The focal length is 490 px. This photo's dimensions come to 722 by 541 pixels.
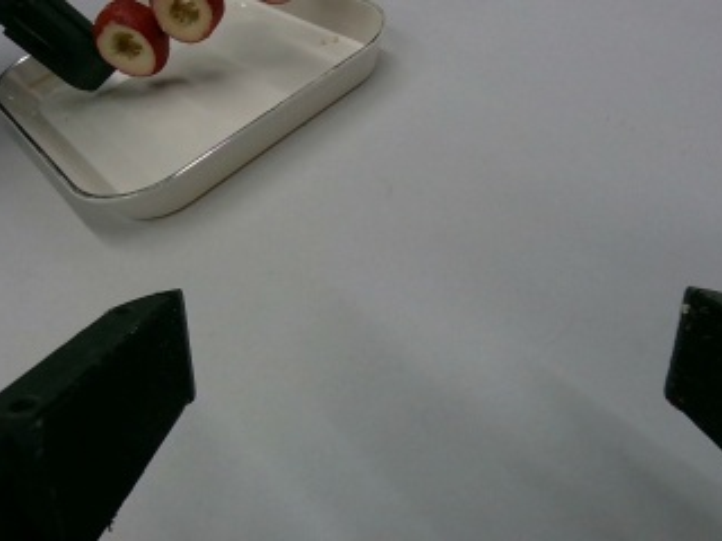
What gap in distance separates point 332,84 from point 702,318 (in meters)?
0.163

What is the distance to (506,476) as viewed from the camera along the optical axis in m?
0.113

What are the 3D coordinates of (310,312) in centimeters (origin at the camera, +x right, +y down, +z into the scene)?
(-1.5, 1.3, 15.1)

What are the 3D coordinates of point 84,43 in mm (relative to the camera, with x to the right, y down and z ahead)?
(-121, -99, 219)

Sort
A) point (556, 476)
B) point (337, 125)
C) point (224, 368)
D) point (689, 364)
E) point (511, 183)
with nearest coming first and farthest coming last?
point (689, 364)
point (556, 476)
point (224, 368)
point (511, 183)
point (337, 125)

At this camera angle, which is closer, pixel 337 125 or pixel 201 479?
pixel 201 479

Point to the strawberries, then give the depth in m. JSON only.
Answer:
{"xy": [131, 39], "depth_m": 0.218}

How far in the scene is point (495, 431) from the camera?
0.391 ft

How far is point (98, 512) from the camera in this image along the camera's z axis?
0.065 meters

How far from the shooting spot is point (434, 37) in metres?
0.231

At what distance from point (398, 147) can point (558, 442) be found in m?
0.120

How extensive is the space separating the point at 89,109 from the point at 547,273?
0.740ft

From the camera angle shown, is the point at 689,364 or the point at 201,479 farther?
the point at 201,479

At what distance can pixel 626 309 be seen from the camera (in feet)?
0.432

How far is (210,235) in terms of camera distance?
0.585ft

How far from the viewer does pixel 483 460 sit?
0.116 meters

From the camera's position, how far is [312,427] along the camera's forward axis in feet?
0.423

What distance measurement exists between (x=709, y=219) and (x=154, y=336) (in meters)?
0.155
